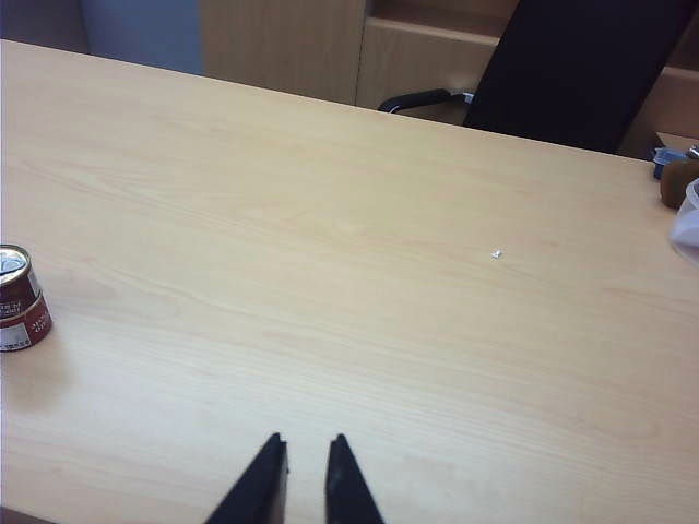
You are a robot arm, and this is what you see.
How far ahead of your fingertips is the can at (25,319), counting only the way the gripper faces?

About 9.9 in.

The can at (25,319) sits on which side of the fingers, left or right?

Left.

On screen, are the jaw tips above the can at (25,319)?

No.

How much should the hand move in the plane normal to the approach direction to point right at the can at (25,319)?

Left 10.4 in, then down 6.7 in.

